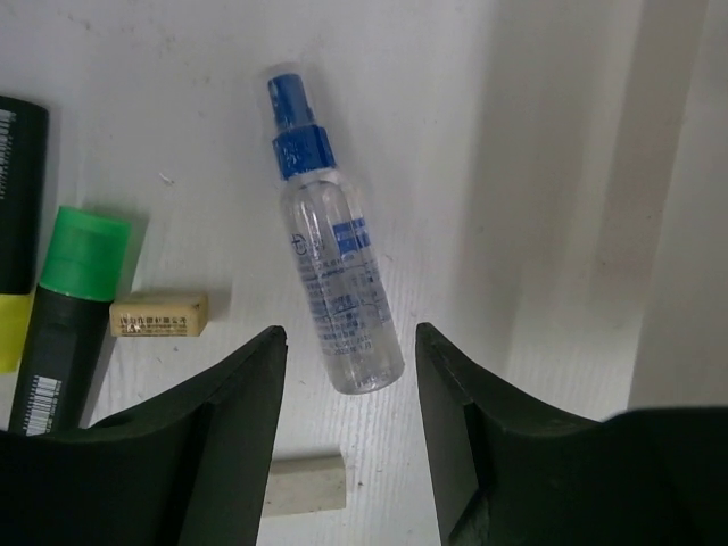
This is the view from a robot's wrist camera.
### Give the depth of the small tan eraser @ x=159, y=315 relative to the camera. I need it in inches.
6.7 inches

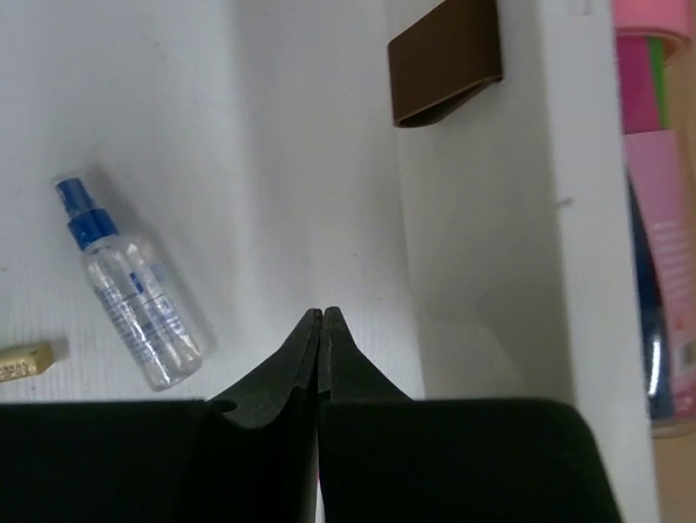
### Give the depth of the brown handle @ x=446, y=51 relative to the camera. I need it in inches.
3.8 inches

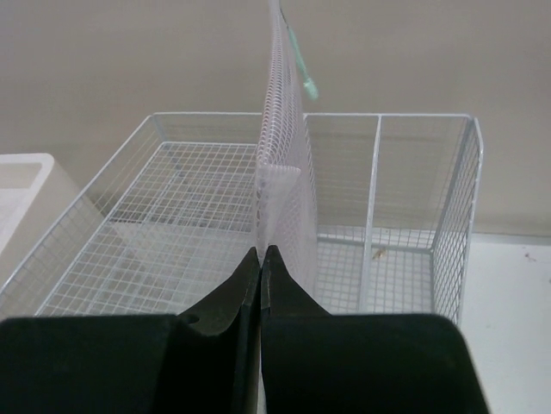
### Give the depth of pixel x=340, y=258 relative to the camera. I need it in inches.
21.5 inches

